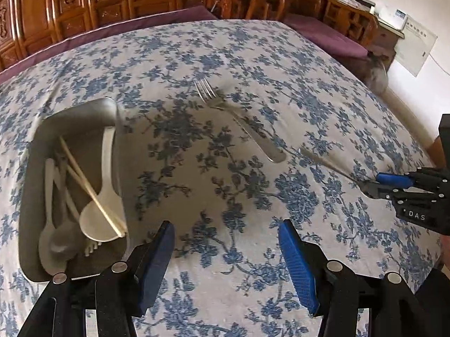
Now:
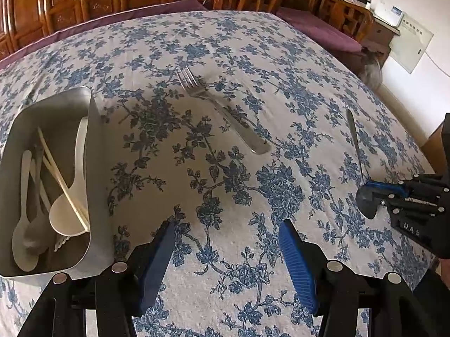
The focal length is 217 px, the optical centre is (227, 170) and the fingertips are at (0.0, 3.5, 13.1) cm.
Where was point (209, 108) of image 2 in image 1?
[228, 119]
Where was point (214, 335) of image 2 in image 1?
[239, 329]
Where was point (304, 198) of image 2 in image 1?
[318, 203]
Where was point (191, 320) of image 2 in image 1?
[218, 317]
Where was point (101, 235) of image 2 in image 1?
[132, 240]
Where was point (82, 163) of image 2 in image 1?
[109, 171]
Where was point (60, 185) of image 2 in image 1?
[88, 192]
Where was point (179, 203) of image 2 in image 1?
[205, 209]
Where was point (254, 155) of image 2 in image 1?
[272, 163]
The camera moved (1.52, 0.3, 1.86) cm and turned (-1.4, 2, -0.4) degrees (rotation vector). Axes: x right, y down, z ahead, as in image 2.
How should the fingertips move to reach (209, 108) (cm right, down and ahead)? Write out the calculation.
In image 1: (228, 119)
Lens distortion: small
Corrected for the turn = (228, 119) rotated by (1.4, -2, 0.4) degrees = (221, 113)
Parallax in x = 221 − 209 = 12 px
Pixels from centre = 221 − 227 = -6 px
Depth = (focal length × move right − pixels from centre × move ahead) ÷ parallax = (217 × 1.52 − (-6) × 1.86) ÷ 12 = (329.84 − (-11.16)) ÷ 12 = 341 ÷ 12 = 28.4 cm
Right of the camera ≈ -2.5 cm
Down from the camera ≈ -8.3 cm
From the fingertips = (right, down, depth) − fingertips = (-2.5, -8.3, 28.4) − (0.0, 3.5, 13.1) = (-2.5, -11.8, 15.3) cm
Between the fingers? no
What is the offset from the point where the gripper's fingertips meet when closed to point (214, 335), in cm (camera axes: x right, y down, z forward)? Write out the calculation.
In image 1: (239, 329)
Lens distortion: too large to triangulate
Depth ≈ 13.9 cm
Right of the camera ≈ -1.1 cm
Down from the camera ≈ 13.5 cm
From the fingertips = (right, down, depth) − fingertips = (-1.1, 13.5, 13.9) − (0.0, 3.5, 13.1) = (-1.1, 10.0, 0.8) cm
Between the fingers? no
